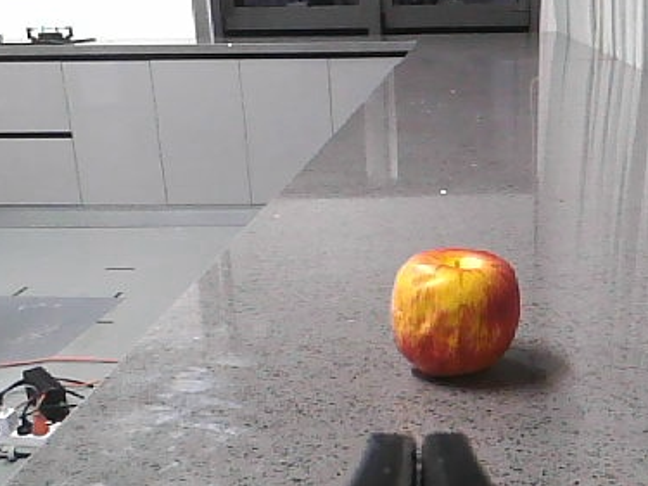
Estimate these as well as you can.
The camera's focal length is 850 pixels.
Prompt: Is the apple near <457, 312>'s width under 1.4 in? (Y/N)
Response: N

